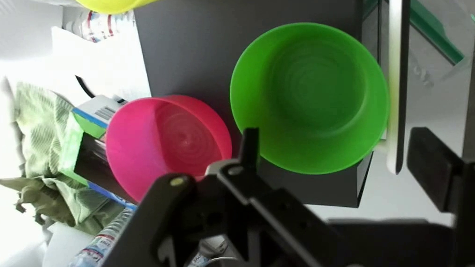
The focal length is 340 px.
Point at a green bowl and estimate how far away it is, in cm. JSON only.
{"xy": [311, 94], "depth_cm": 30.0}
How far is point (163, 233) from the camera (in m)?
0.090
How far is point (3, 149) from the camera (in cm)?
67.3
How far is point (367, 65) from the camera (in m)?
0.253
